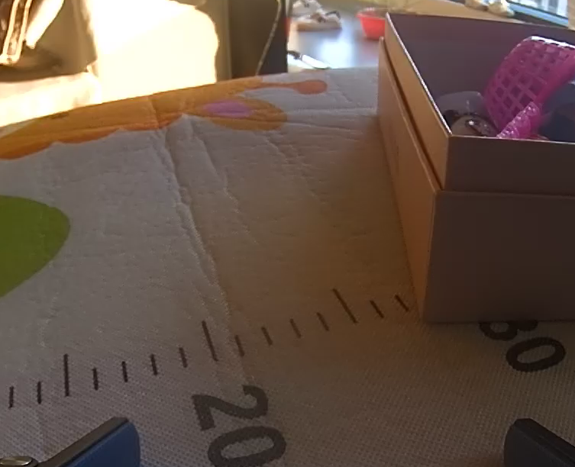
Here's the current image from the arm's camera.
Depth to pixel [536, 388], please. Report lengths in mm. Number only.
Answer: 163
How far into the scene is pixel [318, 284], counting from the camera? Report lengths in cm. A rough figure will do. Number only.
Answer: 21
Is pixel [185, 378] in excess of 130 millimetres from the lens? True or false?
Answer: true
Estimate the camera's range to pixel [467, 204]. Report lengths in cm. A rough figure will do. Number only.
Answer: 16
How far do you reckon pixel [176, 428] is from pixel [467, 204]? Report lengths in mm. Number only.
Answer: 109
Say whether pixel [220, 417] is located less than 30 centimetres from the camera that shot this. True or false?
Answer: true
